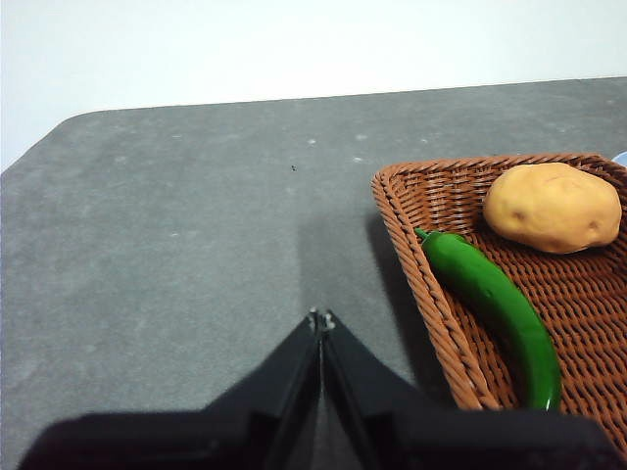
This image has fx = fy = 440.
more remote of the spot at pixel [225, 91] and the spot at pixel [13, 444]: The spot at pixel [225, 91].
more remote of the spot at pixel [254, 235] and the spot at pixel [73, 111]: The spot at pixel [73, 111].
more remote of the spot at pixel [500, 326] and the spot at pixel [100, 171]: The spot at pixel [100, 171].
